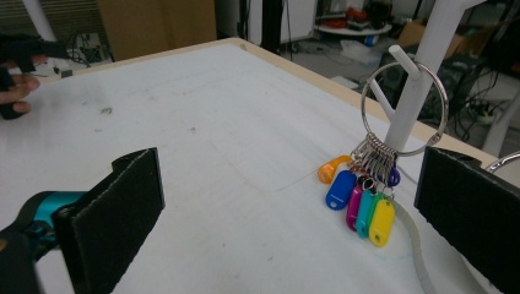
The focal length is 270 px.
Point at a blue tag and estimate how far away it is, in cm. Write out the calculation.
Location: (341, 186)
Edge pixels: (331, 208), (350, 171)
Apparent size = √((350 − 331)² + (208 − 171)²) = 42 px
Physical size ≈ 4.6 cm
Distance = focal length × physical size / apparent size = 270 × 4.6 / 42 = 29.6 cm
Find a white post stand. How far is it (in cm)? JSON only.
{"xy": [439, 45], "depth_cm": 20.1}
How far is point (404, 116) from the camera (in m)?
0.248
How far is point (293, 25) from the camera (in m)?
2.380
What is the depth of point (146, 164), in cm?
7.9
